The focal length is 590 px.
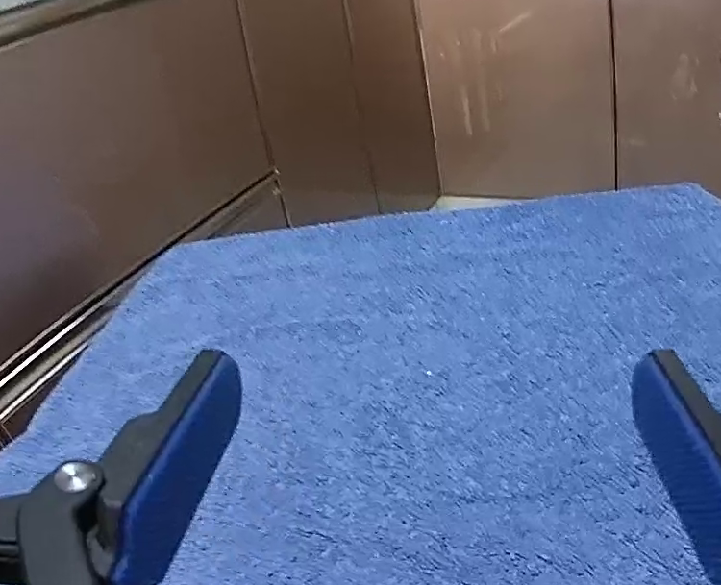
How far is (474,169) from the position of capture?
1.402 metres

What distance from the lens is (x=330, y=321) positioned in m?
0.465

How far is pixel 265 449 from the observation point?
0.364 metres

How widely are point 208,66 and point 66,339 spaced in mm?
399

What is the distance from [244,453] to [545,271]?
273mm

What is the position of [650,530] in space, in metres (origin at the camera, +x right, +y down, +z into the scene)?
(0.139, 0.126, 0.255)

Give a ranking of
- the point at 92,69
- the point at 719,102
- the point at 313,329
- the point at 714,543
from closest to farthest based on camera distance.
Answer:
the point at 714,543, the point at 313,329, the point at 92,69, the point at 719,102

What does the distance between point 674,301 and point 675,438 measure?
1.159 feet

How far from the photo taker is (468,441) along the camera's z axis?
338 mm

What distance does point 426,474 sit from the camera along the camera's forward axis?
0.324 m

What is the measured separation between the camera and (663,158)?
45.44 inches

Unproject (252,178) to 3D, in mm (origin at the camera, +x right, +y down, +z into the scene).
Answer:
(-163, -166, 860)

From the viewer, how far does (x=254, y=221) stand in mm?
880

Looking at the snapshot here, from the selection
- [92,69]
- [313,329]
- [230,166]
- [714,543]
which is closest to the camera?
[714,543]

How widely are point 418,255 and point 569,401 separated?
0.218 m

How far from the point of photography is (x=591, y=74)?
1125 millimetres

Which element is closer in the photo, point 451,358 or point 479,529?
point 479,529

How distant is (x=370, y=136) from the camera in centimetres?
114.8

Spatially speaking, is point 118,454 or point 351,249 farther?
point 351,249

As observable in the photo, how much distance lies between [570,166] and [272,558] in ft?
3.929

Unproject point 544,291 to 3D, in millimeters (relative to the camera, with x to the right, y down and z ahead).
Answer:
(142, 1, 443)

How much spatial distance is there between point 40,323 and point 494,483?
1.663 ft

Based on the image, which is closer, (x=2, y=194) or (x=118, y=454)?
(x=118, y=454)
